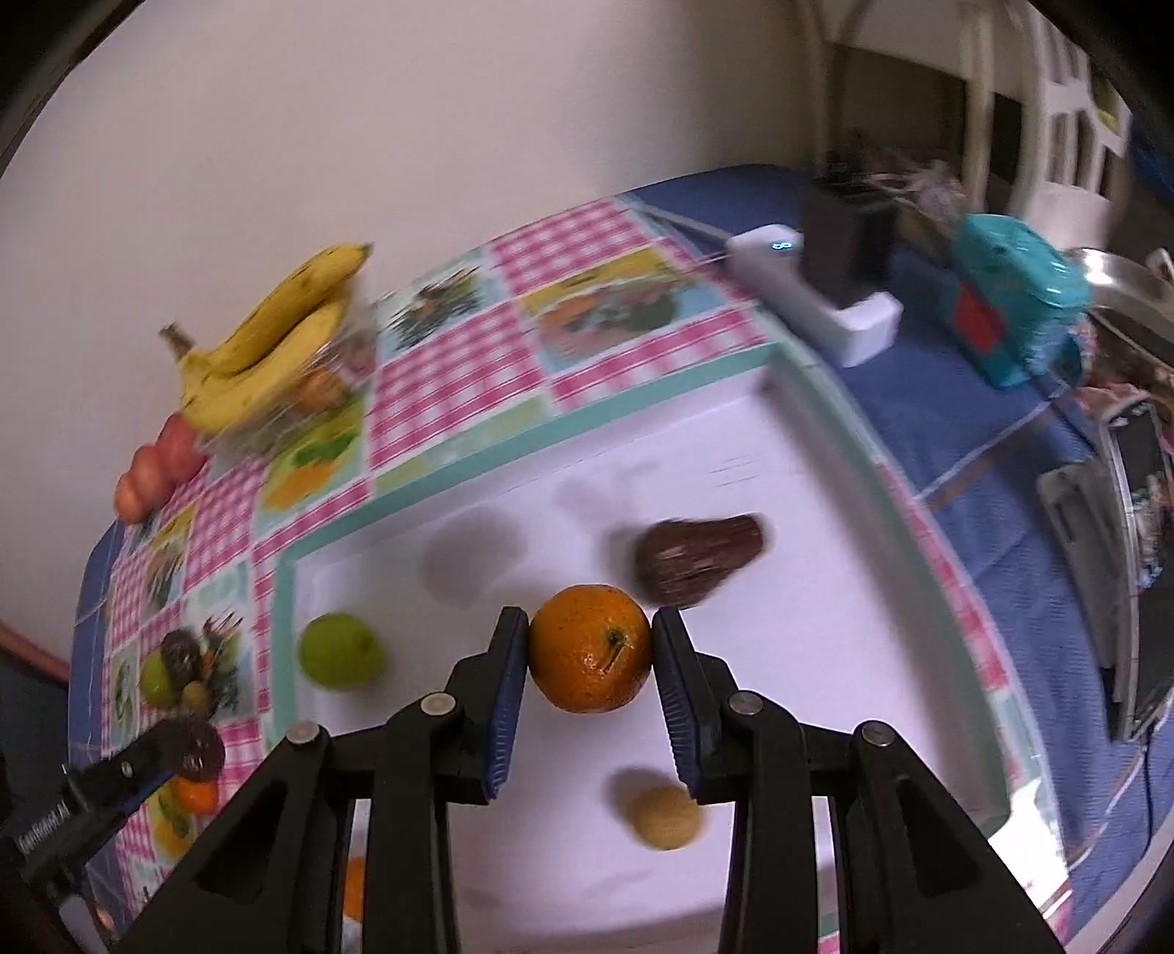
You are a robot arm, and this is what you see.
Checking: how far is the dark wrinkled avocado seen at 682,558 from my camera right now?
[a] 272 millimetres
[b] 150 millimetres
[b]

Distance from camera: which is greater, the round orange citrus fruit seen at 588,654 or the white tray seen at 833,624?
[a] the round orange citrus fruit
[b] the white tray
[b]

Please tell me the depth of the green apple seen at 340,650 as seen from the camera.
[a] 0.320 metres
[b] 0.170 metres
[b]

